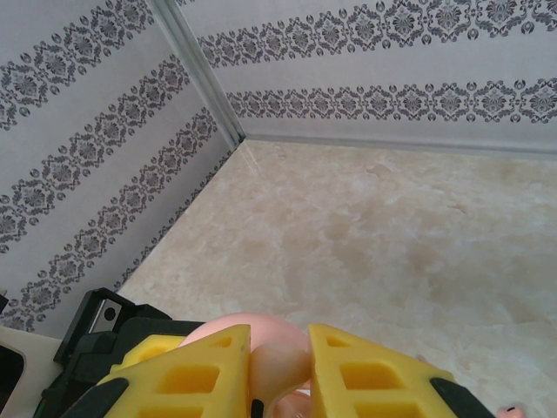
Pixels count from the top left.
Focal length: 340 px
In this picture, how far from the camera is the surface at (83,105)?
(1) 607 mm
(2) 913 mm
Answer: 1
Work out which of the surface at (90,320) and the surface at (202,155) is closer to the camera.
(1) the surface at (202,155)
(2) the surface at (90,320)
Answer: 2
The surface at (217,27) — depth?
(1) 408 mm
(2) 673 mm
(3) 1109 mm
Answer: 2
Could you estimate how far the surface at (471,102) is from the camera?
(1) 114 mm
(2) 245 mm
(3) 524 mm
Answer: 3
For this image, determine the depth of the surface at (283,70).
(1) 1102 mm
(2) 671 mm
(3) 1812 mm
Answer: 2
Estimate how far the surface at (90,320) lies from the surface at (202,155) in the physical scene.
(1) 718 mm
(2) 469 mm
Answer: 1
